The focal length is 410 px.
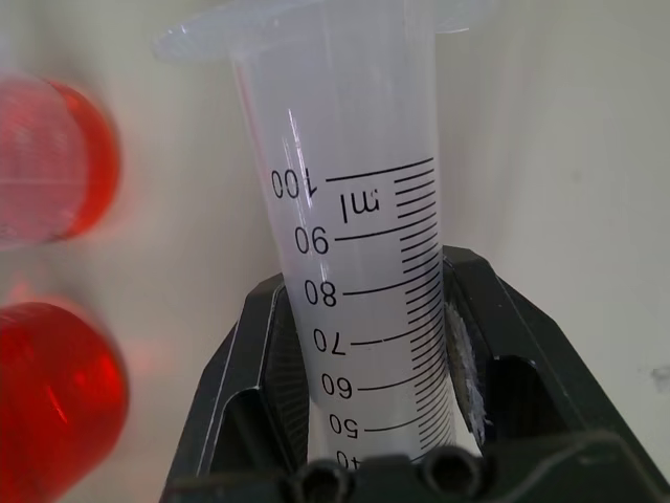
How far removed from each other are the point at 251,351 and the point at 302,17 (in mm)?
53

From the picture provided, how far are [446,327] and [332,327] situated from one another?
23mm

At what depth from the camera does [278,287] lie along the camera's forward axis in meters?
0.082

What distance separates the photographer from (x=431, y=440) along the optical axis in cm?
8.5

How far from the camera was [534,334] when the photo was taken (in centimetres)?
6.2

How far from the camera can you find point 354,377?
0.077m

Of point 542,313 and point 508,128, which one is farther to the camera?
point 508,128

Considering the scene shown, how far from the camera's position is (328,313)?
0.074 m

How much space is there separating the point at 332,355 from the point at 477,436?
28 millimetres

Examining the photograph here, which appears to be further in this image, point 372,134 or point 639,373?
point 639,373

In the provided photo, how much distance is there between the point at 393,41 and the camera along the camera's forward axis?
6.5 cm

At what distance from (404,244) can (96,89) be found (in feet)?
0.446

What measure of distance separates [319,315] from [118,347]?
0.436ft

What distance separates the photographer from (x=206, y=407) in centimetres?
6.0

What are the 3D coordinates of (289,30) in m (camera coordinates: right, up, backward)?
(-0.006, 0.034, -0.064)

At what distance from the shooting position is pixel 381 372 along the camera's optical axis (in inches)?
2.99

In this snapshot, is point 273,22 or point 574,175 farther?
point 574,175

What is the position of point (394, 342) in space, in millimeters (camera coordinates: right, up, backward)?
(12, -16, -74)

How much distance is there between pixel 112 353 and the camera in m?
0.173

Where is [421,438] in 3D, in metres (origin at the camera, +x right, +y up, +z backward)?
(0.019, -0.038, -0.083)

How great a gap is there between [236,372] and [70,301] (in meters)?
0.145
